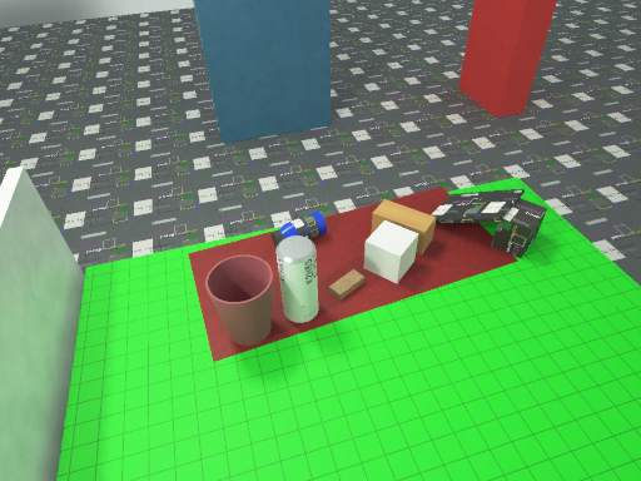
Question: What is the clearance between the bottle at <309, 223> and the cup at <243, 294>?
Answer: 12.4 centimeters

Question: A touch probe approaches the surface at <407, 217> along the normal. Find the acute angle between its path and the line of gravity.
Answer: 1 deg

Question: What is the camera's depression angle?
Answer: 42 deg

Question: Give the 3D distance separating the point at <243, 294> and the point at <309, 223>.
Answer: 18.6 centimeters

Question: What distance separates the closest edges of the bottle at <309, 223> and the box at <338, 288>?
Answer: 10.1 centimeters

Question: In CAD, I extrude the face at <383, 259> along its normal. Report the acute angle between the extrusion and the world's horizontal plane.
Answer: 0 deg

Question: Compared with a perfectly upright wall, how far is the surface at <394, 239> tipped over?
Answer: 90 deg

